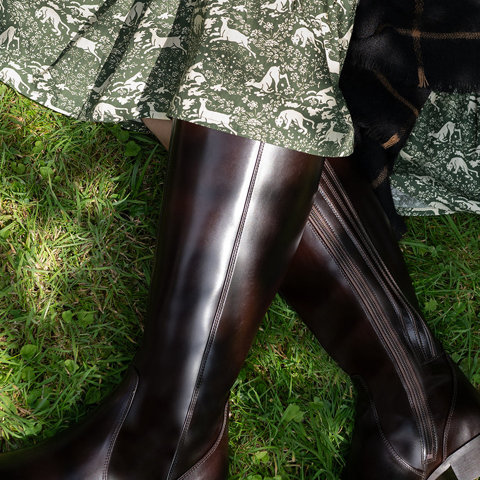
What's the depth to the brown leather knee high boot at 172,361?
~67.6 cm
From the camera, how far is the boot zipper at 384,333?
~77.7 cm
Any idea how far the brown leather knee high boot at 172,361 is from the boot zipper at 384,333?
~24.1 cm
